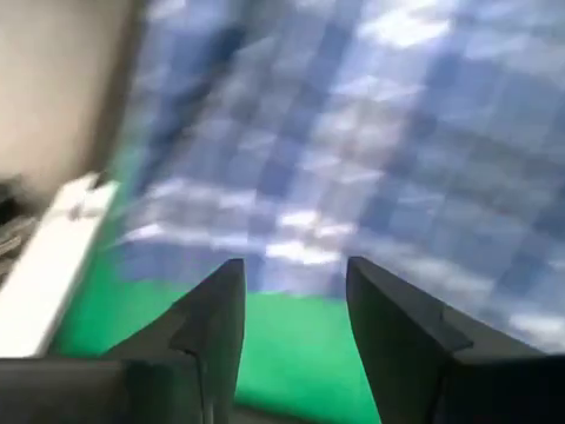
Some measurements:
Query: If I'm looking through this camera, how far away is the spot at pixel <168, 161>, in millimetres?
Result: ~203 mm
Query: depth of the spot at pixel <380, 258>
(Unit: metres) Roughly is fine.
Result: ~0.23 m
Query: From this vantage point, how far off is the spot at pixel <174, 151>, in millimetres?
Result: ~202 mm
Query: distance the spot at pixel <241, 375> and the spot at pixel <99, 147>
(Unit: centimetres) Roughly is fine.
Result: ~17 cm
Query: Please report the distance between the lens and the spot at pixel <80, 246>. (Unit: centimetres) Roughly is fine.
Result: ~19 cm
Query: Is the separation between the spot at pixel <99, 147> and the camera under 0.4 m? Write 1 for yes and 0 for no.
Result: 1
